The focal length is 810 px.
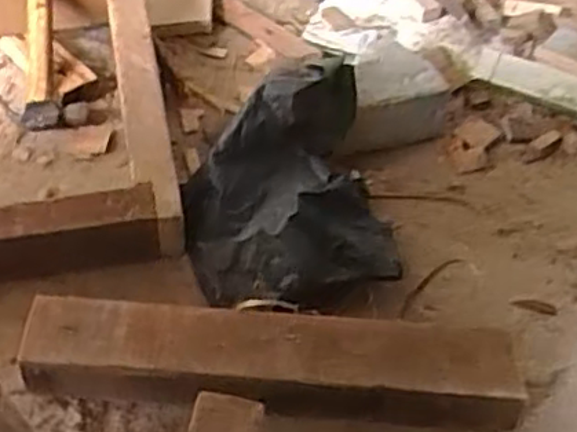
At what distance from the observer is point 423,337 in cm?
63.1

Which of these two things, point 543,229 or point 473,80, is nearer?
point 543,229

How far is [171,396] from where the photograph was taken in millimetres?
616

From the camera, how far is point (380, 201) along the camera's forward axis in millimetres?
791

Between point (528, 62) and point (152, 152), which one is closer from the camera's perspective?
point (152, 152)

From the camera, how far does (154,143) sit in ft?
2.356

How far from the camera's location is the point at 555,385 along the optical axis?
26.47 inches

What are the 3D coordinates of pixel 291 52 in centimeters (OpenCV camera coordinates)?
(0.3, -18.5, 92.0)

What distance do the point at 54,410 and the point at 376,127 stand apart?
0.409 metres

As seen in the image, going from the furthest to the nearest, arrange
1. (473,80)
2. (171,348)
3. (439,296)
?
(473,80), (439,296), (171,348)

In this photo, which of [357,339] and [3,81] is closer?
[357,339]

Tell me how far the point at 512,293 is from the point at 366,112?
216mm

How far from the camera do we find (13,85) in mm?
862

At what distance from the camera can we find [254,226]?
692mm

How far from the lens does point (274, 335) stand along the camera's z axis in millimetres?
618

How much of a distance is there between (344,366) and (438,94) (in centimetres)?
32.2

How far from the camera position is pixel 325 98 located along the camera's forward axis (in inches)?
28.25

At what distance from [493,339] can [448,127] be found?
0.289m

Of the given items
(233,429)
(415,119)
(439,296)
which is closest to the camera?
(233,429)

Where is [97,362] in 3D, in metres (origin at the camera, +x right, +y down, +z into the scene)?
(-0.141, 0.108, 0.588)

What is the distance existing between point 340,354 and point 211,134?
1.010 feet

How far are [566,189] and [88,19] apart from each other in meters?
0.537

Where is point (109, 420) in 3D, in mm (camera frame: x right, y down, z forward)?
(-136, 155, 607)
